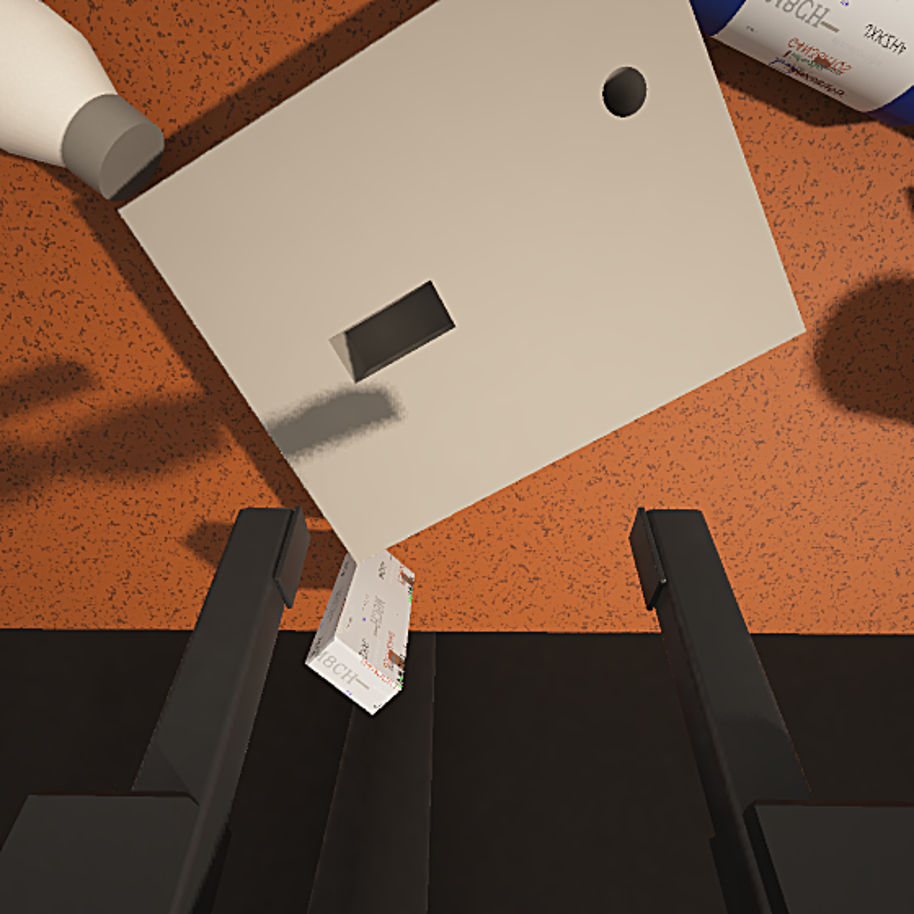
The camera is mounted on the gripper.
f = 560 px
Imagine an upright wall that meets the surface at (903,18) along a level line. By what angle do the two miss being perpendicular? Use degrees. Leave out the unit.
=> 33
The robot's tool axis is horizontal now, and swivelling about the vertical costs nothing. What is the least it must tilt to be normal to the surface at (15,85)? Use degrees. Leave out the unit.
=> 65
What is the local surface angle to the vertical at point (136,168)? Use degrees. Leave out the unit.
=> 0
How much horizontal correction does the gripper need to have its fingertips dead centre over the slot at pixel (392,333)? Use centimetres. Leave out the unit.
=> 4.3
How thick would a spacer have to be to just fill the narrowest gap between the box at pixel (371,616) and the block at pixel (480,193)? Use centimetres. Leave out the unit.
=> 0.5
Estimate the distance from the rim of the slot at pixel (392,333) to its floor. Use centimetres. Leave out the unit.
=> 3.3
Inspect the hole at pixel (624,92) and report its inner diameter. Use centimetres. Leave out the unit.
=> 1.4
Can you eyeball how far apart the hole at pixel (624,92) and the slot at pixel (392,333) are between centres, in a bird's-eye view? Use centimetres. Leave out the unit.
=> 10.3
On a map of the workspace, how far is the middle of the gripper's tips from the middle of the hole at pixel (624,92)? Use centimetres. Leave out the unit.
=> 11.9
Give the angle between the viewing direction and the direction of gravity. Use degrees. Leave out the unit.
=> 17
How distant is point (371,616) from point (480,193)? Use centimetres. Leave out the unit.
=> 15.1
